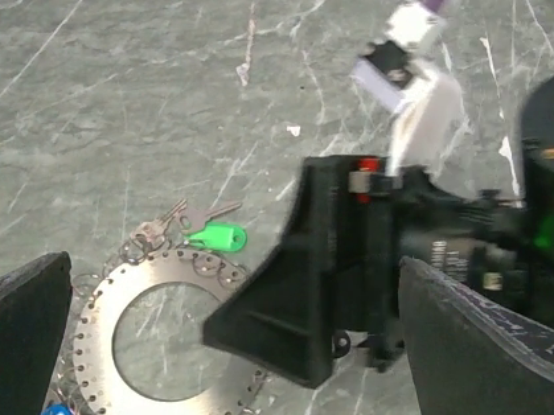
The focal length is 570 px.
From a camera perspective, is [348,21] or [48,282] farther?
[348,21]

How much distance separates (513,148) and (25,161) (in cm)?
41.2

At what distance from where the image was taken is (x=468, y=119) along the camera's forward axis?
0.498 m

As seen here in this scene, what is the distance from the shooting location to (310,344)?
25.4cm

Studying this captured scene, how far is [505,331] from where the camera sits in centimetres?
9.5

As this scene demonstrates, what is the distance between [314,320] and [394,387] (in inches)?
6.84

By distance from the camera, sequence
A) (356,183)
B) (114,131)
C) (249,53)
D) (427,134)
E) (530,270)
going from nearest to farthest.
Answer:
(530,270)
(356,183)
(427,134)
(114,131)
(249,53)

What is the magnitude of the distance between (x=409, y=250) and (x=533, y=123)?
82 millimetres

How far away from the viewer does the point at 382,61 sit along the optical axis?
0.863ft

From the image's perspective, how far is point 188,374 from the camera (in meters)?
0.397

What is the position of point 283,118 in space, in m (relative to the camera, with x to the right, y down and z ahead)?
(0.005, -0.078, 0.497)

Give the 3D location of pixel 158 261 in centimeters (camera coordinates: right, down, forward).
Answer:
(-9.1, 4.1, 43.4)

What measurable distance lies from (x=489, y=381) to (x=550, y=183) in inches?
3.99

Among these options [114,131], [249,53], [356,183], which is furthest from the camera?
[249,53]

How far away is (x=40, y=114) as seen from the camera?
500mm

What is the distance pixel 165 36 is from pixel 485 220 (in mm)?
397

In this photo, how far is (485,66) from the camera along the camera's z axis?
0.525m

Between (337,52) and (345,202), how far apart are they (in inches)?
12.71

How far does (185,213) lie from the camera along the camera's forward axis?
45.4 centimetres

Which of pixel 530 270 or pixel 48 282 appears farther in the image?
pixel 530 270

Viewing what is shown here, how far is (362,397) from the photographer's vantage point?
0.391m

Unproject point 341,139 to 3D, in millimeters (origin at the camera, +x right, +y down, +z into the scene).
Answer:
(54, -58, 487)

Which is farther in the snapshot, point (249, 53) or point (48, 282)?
point (249, 53)
